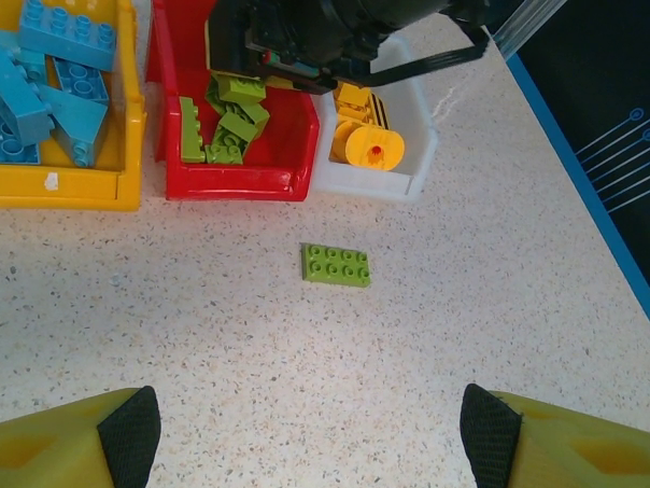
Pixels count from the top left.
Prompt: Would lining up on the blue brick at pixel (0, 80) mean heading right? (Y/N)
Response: N.

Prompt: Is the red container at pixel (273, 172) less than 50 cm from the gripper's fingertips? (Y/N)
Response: Y.

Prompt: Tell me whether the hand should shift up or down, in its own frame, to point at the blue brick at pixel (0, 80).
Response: Up.

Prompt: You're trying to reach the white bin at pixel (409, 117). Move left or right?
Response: Right.

